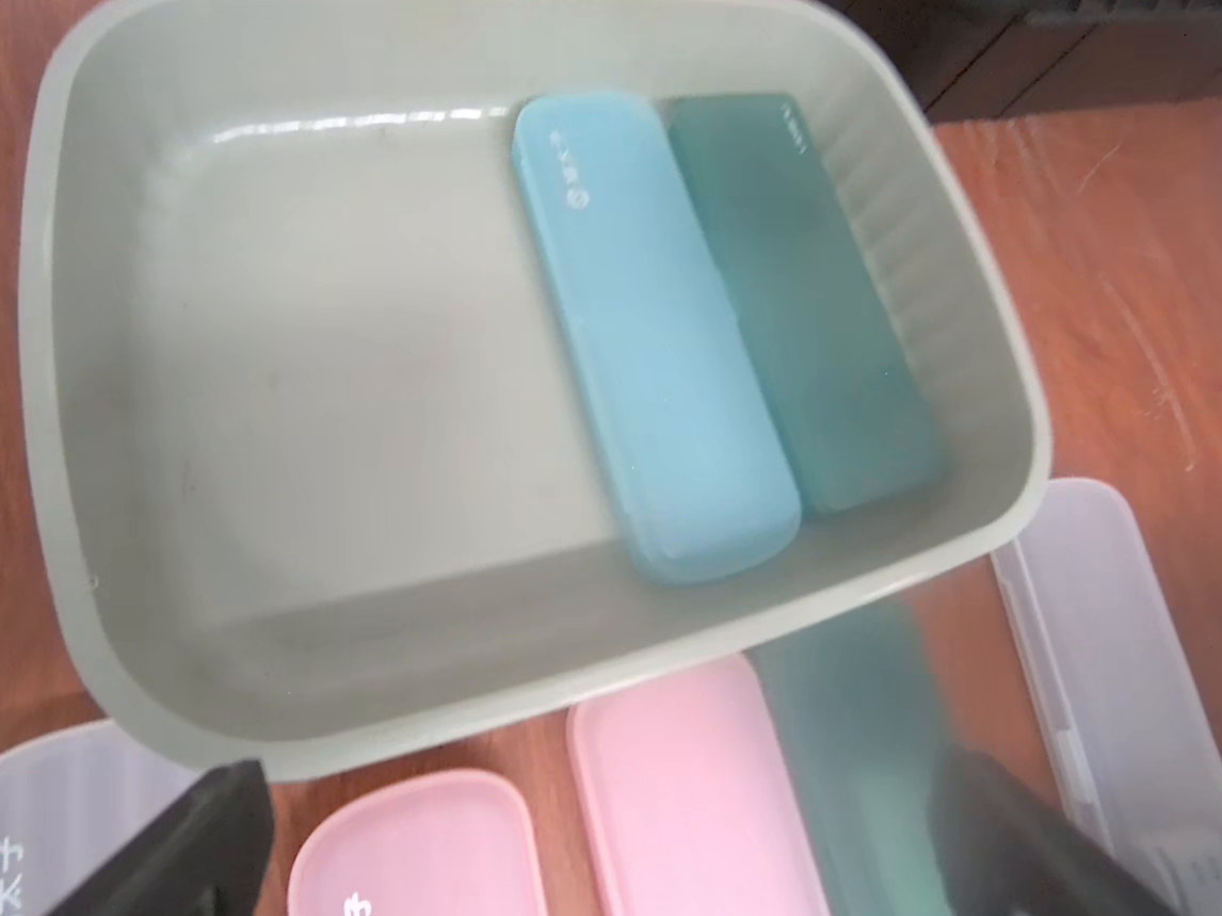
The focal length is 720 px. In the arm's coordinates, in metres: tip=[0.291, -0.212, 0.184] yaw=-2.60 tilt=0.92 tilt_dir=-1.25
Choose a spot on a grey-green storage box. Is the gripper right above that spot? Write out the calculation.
Grey-green storage box: at (41, 383)
Going straight down, the gripper lands at: (472, 741)
Error right in the picture ≈ -0.130 m
Error up in the picture ≈ 0.085 m
Picture right, in the arm's axes = (cos(yaw), sin(yaw)) = (cos(-2.60), sin(-2.60)) = (-0.857, -0.516)
Picture up, in the arm's axes = (-sin(yaw), cos(yaw)) = (0.516, -0.857)
Move = error right × picture right + error up × picture up = -0.130 × (-0.857, -0.516) + 0.085 × (0.516, -0.857) = (0.155, -0.006) m
New position = tip + move = (0.291, -0.212) + (0.155, -0.006) = (0.446, -0.218) m
Distance to move = √(0.155² + (-0.006)²) = 0.155 m
Lined up (within 0.02 m)? 0.155 ≥ 0.02, so no
